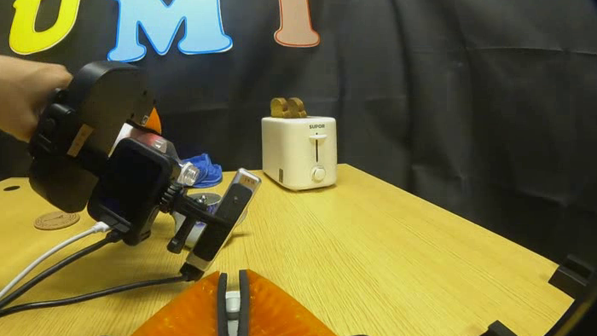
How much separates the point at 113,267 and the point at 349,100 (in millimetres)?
777

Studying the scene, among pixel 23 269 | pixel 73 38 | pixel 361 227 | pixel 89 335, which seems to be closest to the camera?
pixel 89 335

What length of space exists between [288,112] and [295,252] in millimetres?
384

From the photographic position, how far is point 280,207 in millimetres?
484

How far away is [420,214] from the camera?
0.426 metres

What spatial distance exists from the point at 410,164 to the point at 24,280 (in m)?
0.901

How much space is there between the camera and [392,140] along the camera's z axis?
2.612ft

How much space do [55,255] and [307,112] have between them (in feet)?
2.393

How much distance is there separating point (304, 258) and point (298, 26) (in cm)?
73.1

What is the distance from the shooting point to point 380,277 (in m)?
0.264

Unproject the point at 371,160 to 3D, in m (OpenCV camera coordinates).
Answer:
(0.230, -0.023, 0.832)

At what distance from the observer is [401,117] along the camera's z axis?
0.771 m

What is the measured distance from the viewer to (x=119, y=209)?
15.0cm

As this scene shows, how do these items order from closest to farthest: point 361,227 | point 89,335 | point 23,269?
point 89,335, point 23,269, point 361,227

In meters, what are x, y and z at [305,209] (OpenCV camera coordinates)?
(0.015, 0.082, 0.474)

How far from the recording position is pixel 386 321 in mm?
194

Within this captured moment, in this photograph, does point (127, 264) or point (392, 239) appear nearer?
point (127, 264)

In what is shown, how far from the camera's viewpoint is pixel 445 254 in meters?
0.294

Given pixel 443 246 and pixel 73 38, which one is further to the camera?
pixel 73 38

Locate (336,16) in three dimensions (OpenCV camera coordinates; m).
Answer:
(0.157, -0.549, 0.763)

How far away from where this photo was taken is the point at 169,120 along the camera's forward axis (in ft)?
2.168

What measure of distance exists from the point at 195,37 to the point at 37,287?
2.411ft
